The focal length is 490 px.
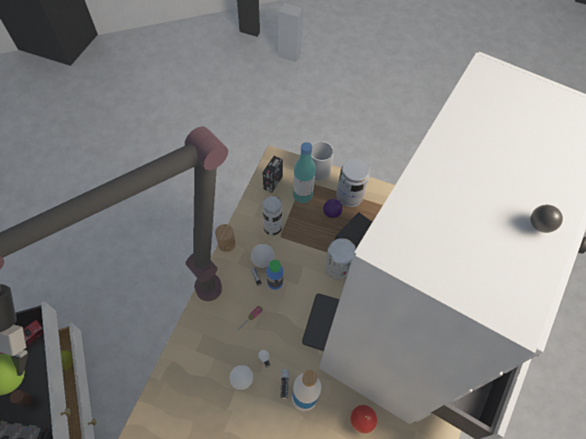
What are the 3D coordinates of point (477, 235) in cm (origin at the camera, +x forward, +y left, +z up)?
(67.0, -25.5, -2.2)

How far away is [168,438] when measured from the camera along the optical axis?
1.121 m

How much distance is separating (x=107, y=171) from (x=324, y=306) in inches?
70.83

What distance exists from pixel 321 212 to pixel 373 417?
58.4 centimetres

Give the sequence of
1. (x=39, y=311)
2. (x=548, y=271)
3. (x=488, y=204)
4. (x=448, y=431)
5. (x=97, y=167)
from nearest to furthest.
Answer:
1. (x=548, y=271)
2. (x=488, y=204)
3. (x=448, y=431)
4. (x=39, y=311)
5. (x=97, y=167)

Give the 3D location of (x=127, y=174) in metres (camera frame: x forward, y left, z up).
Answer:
(0.834, 0.284, 0.078)

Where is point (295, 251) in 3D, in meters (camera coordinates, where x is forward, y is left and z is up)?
(1.372, -0.006, -0.089)

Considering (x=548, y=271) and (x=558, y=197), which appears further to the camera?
(x=558, y=197)

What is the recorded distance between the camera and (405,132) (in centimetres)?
282.4

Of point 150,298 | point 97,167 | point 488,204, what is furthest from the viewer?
point 97,167

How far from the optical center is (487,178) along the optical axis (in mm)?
718

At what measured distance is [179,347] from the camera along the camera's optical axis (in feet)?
4.026

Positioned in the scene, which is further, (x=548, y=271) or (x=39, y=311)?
(x=39, y=311)

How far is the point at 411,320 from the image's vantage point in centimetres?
70.9

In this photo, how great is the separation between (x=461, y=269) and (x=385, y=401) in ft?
1.906

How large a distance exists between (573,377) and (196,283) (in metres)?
1.808

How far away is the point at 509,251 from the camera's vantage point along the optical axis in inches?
25.92

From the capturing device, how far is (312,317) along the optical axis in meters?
1.267

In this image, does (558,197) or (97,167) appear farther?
(97,167)

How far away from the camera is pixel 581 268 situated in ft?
7.919

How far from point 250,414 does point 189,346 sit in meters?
0.229

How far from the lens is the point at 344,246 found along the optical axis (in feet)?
4.128

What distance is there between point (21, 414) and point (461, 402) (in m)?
1.539
